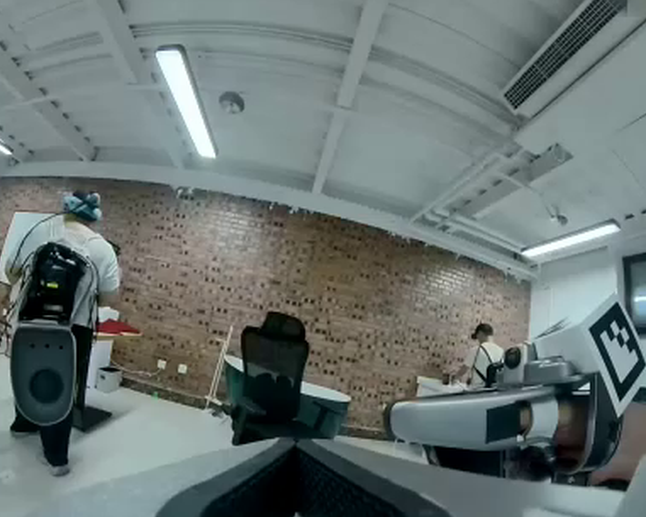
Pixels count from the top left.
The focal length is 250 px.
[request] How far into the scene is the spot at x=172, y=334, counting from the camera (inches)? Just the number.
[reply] 91.1
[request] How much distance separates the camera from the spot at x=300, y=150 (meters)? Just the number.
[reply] 2.693
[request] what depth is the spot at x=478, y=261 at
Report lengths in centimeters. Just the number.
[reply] 328.9
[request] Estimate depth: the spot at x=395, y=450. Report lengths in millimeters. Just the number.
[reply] 2190
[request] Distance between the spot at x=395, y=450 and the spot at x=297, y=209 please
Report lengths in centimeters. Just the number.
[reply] 286.3
